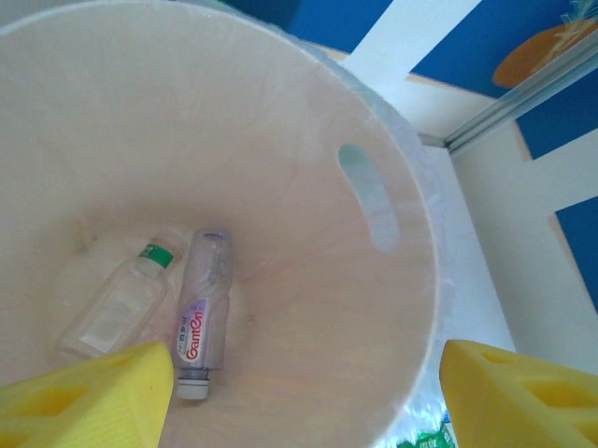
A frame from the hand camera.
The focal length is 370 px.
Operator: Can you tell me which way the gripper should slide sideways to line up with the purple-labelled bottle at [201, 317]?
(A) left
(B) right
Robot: A
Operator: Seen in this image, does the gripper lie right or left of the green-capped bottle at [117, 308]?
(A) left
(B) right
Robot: B
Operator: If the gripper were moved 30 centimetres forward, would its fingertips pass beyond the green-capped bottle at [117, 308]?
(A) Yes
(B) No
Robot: A
